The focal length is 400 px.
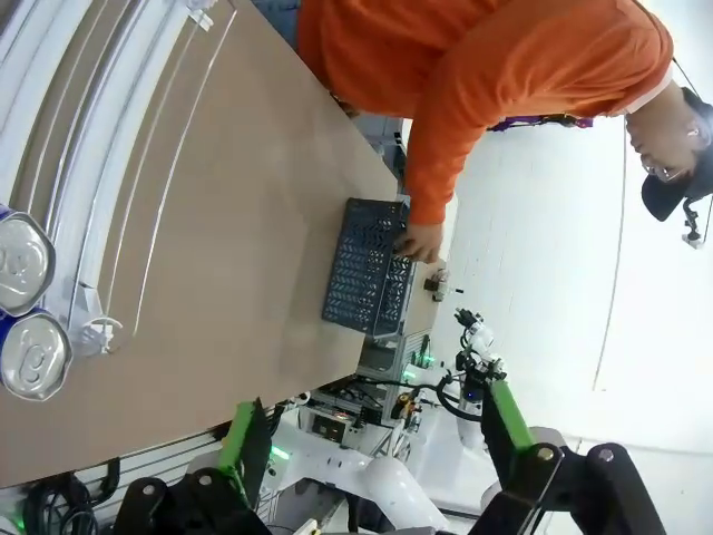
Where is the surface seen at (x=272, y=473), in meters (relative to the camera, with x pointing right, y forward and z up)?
(-0.248, 0.987, -0.498)

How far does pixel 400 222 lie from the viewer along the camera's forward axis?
2.731ft

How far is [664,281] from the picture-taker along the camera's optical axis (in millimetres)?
3781

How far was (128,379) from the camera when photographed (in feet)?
1.305

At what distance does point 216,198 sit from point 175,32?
0.710 ft

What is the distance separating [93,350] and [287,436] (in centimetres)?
76.9

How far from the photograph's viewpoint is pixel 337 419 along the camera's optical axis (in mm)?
2902

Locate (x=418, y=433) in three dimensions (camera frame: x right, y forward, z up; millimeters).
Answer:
(475, 3388, -1284)

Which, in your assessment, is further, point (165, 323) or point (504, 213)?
point (504, 213)

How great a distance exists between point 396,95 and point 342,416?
261.1 centimetres

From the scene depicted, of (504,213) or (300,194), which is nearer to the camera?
(300,194)

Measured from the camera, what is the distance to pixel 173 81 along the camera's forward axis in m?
0.362

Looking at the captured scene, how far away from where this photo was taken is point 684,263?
369.5cm

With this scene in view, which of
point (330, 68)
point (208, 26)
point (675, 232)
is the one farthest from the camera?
point (675, 232)

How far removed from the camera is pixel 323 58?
640 mm

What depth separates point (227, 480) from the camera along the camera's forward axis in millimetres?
95

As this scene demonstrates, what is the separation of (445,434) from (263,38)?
339.3 centimetres

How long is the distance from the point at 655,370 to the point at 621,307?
2.867ft

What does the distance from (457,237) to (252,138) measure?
14.204ft

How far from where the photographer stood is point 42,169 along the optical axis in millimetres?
252

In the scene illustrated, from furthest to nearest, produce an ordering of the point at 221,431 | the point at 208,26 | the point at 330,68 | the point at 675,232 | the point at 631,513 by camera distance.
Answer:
the point at 675,232
the point at 221,431
the point at 330,68
the point at 208,26
the point at 631,513

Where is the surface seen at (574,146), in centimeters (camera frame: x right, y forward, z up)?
(257.1, 428.0, 173.2)

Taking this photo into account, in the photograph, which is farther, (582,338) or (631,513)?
(582,338)
